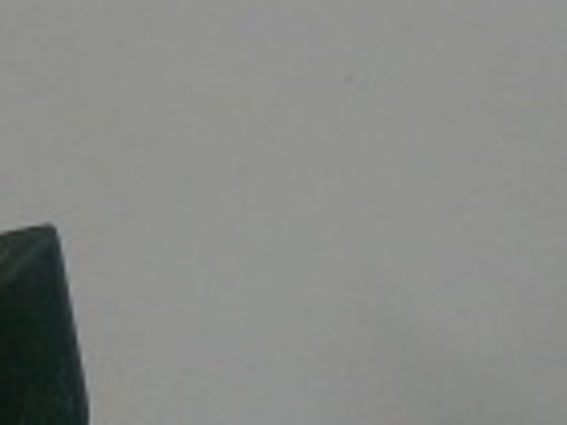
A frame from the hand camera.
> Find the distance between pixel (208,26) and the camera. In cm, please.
24.6 centimeters
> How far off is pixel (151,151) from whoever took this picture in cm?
21.8 centimeters
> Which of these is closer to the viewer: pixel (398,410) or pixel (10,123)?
pixel (398,410)
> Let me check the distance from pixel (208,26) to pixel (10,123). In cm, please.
5.6 centimeters
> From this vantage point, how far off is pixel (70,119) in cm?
23.5 centimeters
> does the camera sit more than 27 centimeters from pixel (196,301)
no
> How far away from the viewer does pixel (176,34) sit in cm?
24.7 centimeters
